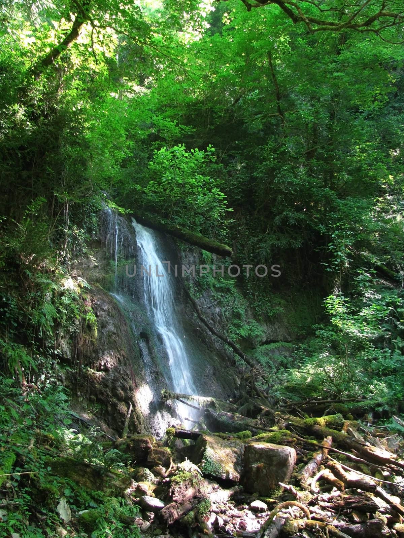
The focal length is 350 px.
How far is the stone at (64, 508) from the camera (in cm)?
291.0
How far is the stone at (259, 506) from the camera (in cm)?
391.6
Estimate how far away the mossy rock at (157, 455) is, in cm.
466.0
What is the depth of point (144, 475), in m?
4.242
